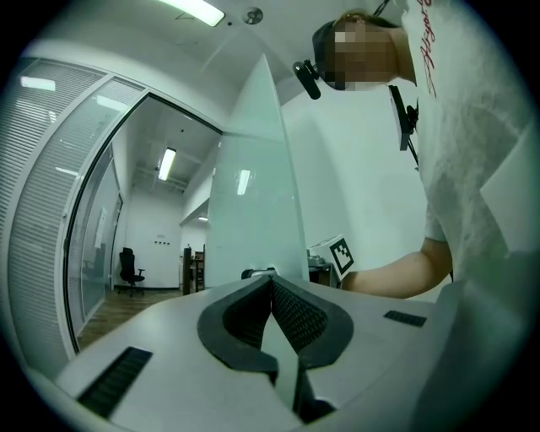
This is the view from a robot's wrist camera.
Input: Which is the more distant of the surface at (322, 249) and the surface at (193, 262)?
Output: surface at (193, 262)
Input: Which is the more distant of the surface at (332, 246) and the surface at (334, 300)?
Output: surface at (332, 246)
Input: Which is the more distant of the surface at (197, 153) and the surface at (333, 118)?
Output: surface at (197, 153)
